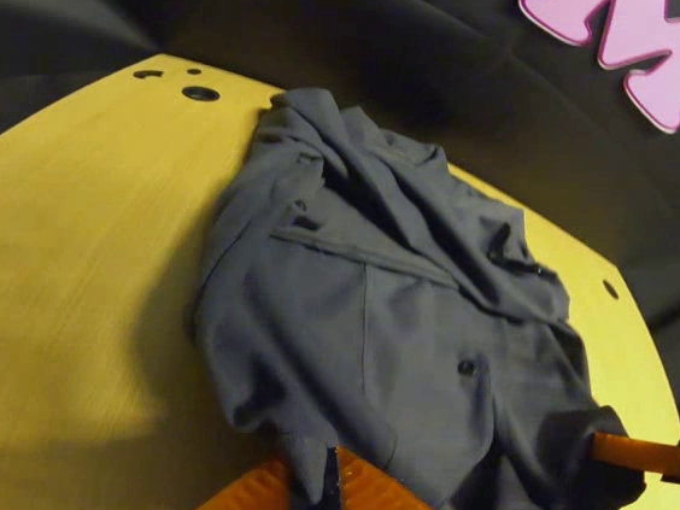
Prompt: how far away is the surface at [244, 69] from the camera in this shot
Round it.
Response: 22 inches

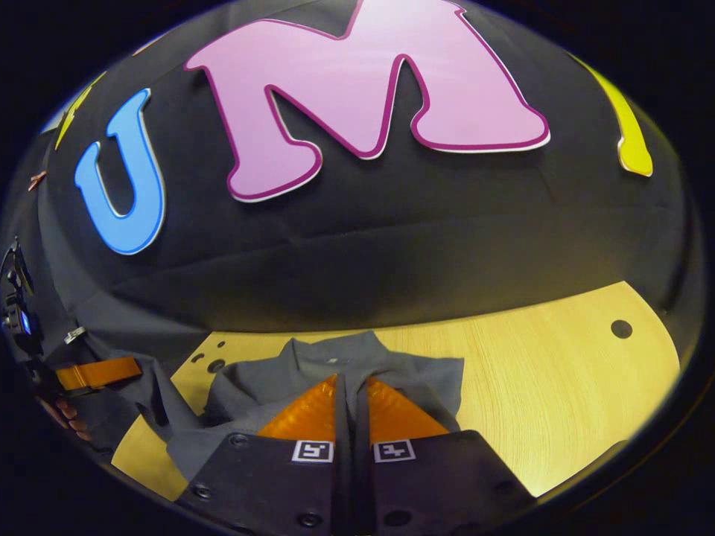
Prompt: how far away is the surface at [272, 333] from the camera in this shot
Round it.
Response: 21 inches

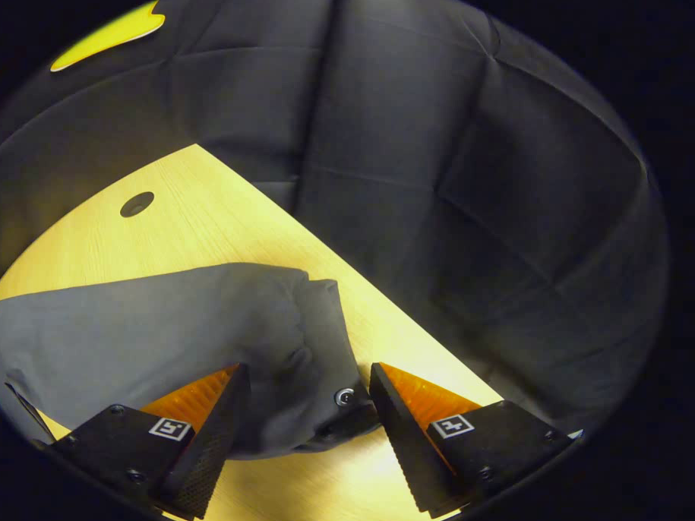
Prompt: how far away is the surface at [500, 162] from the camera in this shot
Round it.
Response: 13 inches

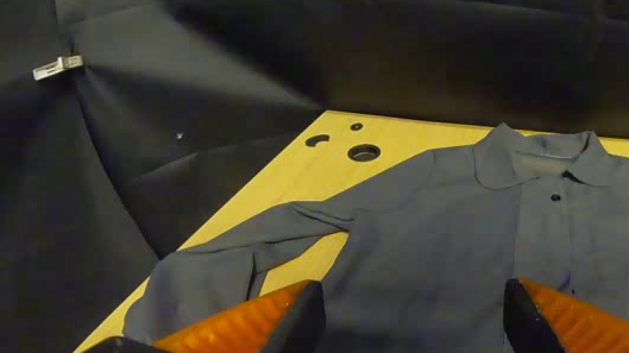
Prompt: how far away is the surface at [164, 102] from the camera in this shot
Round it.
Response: 29 inches

